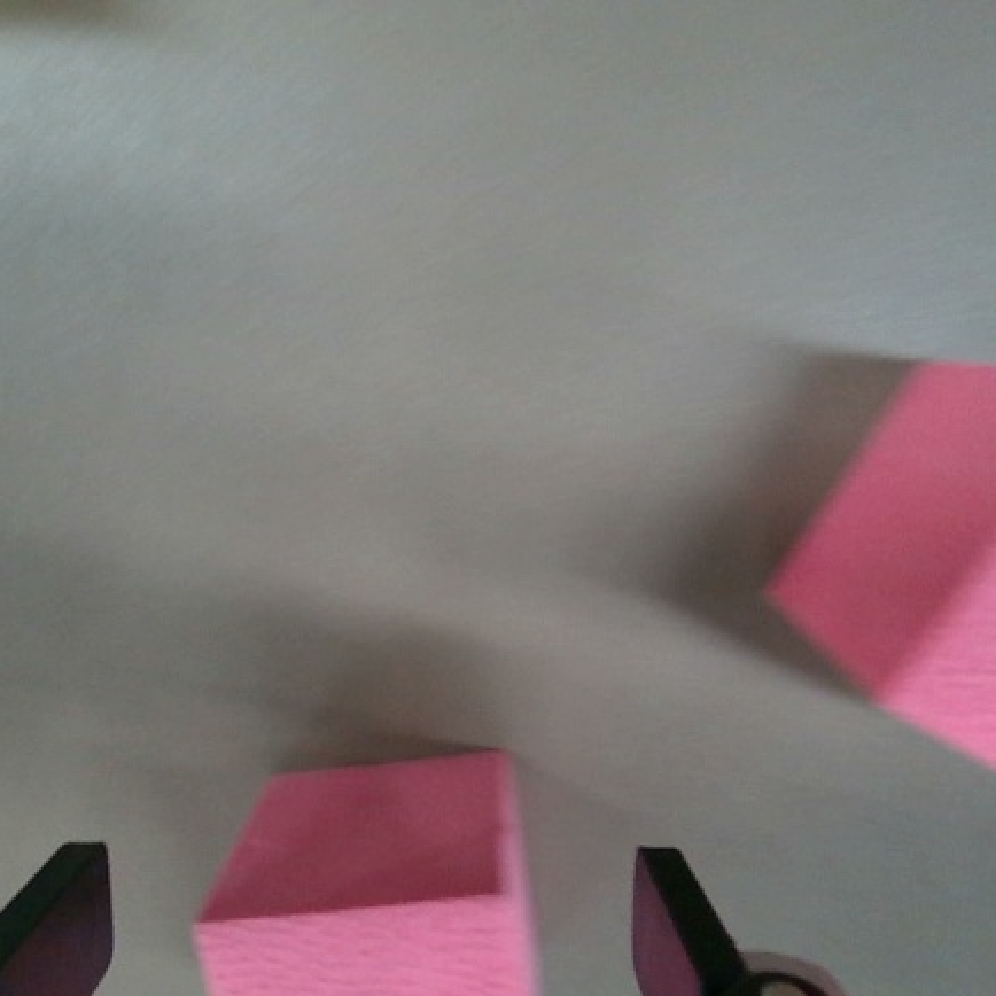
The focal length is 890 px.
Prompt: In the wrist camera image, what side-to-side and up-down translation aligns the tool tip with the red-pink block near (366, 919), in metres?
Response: left by 0.001, down by 0.003

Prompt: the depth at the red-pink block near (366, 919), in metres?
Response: 0.163

